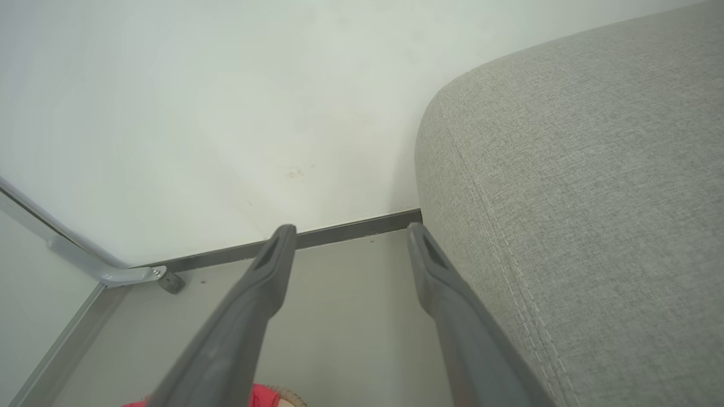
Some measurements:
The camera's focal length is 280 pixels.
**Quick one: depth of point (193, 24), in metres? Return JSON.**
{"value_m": 0.351}

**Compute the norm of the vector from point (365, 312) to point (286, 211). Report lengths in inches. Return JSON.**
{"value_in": 10.4}

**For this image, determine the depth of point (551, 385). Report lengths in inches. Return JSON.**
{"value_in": 4.5}

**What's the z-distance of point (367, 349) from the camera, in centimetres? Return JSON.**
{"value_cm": 46.5}

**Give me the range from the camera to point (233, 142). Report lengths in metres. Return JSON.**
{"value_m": 0.474}

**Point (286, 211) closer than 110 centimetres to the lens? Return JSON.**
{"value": true}

